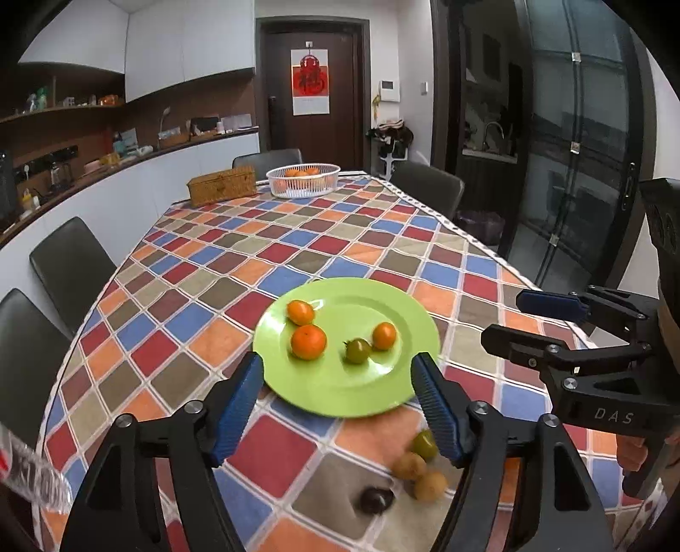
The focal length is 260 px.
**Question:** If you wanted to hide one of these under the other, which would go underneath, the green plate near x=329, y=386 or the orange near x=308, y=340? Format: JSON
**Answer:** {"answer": "the orange"}

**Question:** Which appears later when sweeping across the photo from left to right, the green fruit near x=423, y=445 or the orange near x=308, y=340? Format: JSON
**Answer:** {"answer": "the green fruit"}

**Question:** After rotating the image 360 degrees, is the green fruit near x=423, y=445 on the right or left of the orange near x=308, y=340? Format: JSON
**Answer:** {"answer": "right"}

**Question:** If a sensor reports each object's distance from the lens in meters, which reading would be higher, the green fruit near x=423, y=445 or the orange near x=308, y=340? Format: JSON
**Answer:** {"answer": "the orange"}

